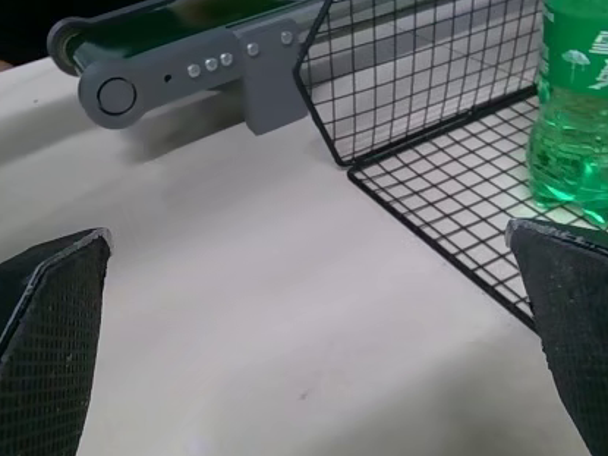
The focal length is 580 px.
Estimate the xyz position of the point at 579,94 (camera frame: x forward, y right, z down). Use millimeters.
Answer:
(243, 111, -54)

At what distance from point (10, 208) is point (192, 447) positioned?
0.722ft

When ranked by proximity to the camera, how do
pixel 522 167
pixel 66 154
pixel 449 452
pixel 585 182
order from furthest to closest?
1. pixel 66 154
2. pixel 522 167
3. pixel 585 182
4. pixel 449 452

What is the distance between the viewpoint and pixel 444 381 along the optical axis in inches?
8.66

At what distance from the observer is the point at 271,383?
22.5 cm

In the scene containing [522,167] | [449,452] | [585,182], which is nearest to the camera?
[449,452]

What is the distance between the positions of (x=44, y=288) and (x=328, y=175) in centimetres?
27.3

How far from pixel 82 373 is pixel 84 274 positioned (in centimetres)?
1.4

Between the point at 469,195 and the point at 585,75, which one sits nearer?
the point at 585,75

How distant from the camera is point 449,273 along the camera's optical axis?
0.266 m

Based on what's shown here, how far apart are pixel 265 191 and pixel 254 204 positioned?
1.3 centimetres

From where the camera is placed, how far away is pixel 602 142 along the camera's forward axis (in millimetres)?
252

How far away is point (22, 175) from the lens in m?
0.378

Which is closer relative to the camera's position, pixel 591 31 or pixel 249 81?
pixel 591 31

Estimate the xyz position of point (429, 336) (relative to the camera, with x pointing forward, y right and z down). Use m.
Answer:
(0.238, 0.050, 0.043)

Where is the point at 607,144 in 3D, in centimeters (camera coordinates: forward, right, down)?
(25.2, 12.6, -3.5)

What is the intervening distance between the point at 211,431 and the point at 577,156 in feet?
0.628

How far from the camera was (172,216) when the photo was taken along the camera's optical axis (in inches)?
12.64

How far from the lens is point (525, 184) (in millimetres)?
314

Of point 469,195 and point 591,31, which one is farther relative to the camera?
point 469,195

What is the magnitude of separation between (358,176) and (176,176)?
0.111m

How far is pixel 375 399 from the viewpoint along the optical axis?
0.216 metres

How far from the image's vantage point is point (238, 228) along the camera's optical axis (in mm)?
305
